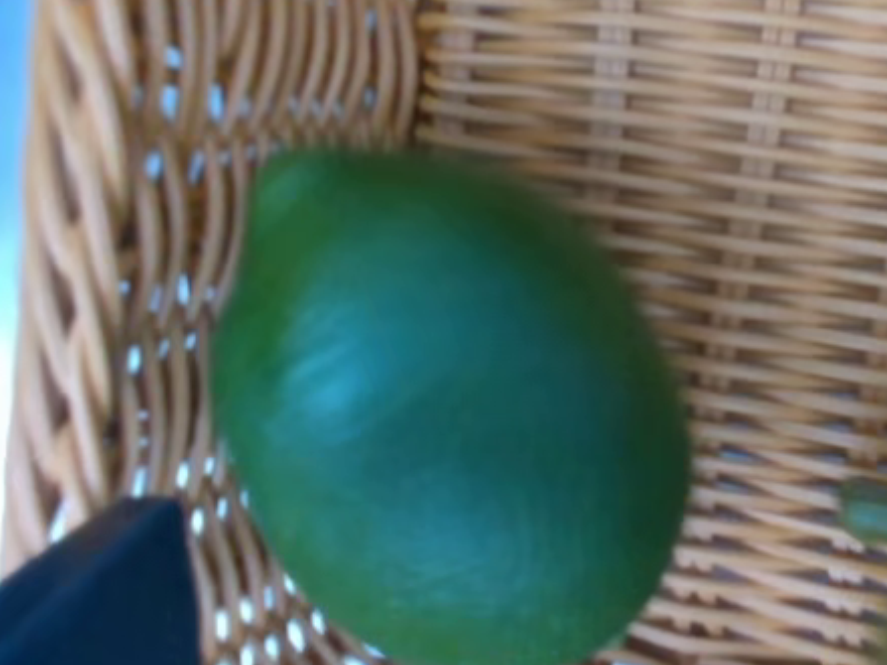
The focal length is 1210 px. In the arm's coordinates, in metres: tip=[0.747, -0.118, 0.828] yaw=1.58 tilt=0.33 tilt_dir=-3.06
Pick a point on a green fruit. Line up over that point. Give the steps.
Green fruit: pixel (450, 418)
Where the gripper would land: (660, 471)
Error right in the picture ~ -0.025 m
Error up in the picture ~ 0.009 m
Picture right, in the arm's axes = (cos(yaw), sin(yaw)) = (cos(1.58), sin(1.58)) = (-0.009, 1.000)
Picture up, in the arm's axes = (-sin(yaw), cos(yaw)) = (-1.000, -0.009)
Move = error right * picture right + error up * picture up = -0.025 * (-0.009, 1.000) + 0.009 * (-1.000, -0.009) = (-0.009, -0.025) m
Target = tip + move = (0.747, -0.118) + (-0.009, -0.025) = (0.738, -0.143) m
Length of the move = sqrt((-0.009)**2 + (-0.025)**2) = 0.027 m
Lined up before moving (within 0.02 m)? 0.027 >= 0.02, so no
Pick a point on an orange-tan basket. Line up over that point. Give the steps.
Orange-tan basket: pixel (831, 21)
Where the gripper would land: (660, 471)
Error right in the picture ~ 0.028 m
Error up in the picture ~ 0.061 m
Picture right, in the arm's axes = (cos(yaw), sin(yaw)) = (cos(1.58), sin(1.58)) = (-0.009, 1.000)
Picture up, in the arm's axes = (-sin(yaw), cos(yaw)) = (-1.000, -0.009)
Move = error right * picture right + error up * picture up = 0.028 * (-0.009, 1.000) + 0.061 * (-1.000, -0.009) = (-0.061, 0.027) m
Target = tip + move = (0.747, -0.118) + (-0.061, 0.027) = (0.686, -0.091) m
Length of the move = sqrt((-0.061)**2 + 0.027**2) = 0.067 m
Lined up before moving (within 0.02 m)? 0.067 >= 0.02, so no
